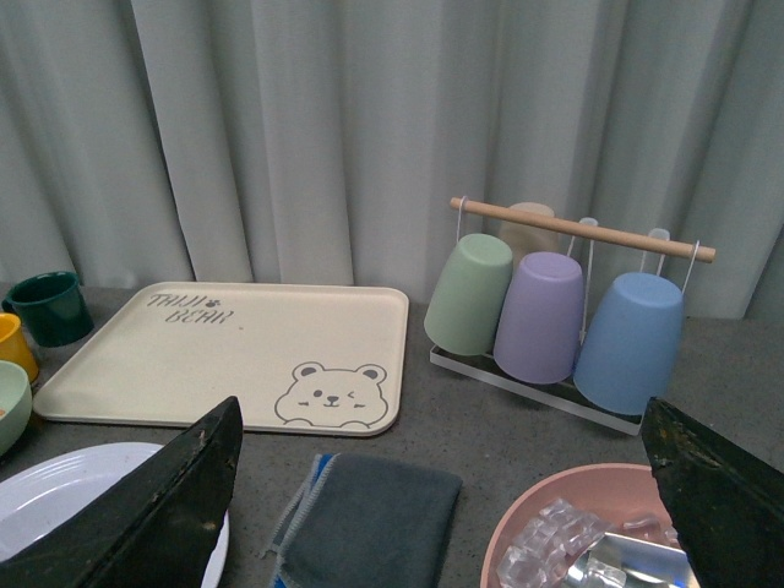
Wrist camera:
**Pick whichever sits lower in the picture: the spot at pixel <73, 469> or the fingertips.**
the spot at pixel <73, 469>

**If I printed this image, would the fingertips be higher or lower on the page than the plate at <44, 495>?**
higher

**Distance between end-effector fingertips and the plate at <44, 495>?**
449 mm

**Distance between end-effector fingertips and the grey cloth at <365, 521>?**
311 mm

